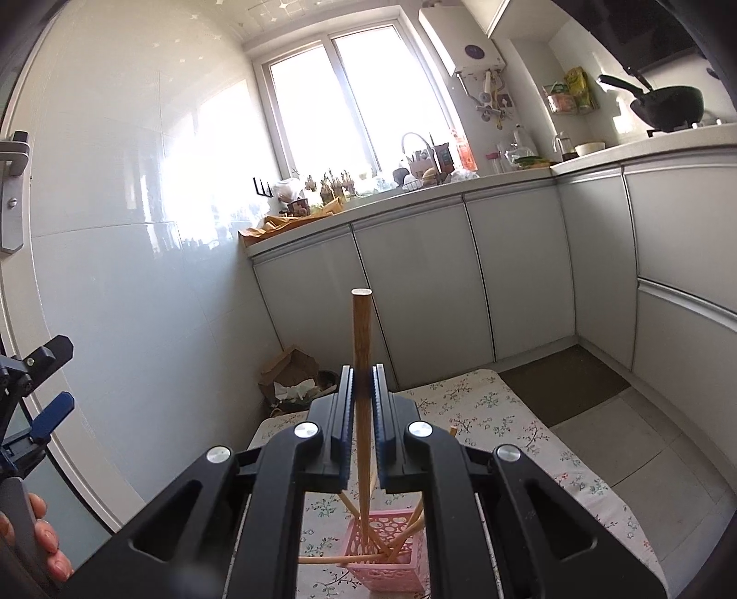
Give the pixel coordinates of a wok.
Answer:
(668,103)

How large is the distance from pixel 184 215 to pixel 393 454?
83.2 centimetres

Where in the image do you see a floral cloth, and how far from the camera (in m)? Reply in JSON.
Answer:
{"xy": [498, 415], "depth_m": 0.451}

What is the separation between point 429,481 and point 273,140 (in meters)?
1.84

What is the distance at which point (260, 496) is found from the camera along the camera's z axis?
51 mm

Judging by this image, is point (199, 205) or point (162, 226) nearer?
point (162, 226)

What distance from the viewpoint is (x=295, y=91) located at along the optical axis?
1399 mm

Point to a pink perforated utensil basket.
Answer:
(387,560)

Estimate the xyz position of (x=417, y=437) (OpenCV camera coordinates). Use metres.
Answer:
(0.015, 0.037, 0.074)

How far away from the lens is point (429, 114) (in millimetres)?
1360

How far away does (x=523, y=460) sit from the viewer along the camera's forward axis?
6.1 cm

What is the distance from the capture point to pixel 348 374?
0.363 feet

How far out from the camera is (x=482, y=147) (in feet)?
4.13

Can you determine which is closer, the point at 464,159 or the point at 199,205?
the point at 199,205

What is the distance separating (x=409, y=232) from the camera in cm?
91.9

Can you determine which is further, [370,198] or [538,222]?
[370,198]

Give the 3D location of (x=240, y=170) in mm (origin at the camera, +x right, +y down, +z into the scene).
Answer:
(-530, -583, 1046)

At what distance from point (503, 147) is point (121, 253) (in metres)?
1.63

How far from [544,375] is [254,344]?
107.7cm

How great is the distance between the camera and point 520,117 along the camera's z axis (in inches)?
45.49
